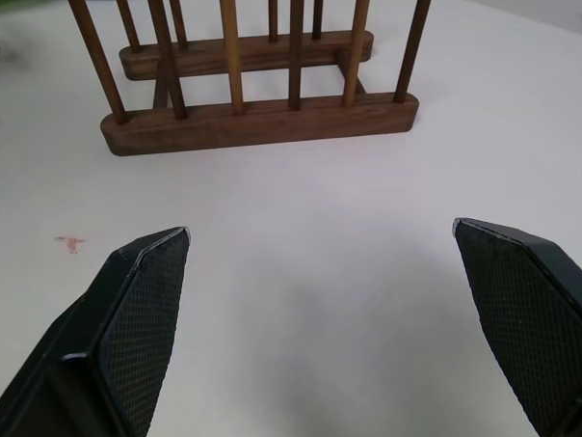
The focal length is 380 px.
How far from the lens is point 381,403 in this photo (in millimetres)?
141

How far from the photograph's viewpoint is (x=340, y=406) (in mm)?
142

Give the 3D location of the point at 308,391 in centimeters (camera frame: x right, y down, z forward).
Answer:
(0.7, 6.6, 14.6)

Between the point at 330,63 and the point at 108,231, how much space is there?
0.750 ft

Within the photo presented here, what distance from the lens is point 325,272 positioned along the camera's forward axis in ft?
0.594

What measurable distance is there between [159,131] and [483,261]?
20.4cm

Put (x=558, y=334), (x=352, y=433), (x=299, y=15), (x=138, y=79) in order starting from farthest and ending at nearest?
(x=138, y=79) → (x=299, y=15) → (x=352, y=433) → (x=558, y=334)

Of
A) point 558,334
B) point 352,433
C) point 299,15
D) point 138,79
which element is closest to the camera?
point 558,334

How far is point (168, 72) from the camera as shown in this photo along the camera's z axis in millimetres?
213

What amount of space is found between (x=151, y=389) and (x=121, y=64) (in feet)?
0.981

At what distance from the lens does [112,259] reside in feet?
0.241

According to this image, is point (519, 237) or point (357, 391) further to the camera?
point (357, 391)

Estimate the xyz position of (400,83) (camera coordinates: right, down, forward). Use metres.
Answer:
(0.071, -0.088, 0.247)

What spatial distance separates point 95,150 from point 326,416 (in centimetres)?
21.0

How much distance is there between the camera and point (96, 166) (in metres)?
0.235

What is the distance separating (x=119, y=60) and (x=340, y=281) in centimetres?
28.4

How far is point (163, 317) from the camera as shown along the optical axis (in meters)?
0.081

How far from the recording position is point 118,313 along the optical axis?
0.204 ft

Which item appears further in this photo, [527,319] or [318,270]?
[318,270]

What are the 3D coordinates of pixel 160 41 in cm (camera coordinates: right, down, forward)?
(-7.0, -9.4, 20.0)

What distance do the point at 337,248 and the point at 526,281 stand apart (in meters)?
0.118

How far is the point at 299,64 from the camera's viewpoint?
0.735ft

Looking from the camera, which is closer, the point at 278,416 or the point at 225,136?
the point at 278,416
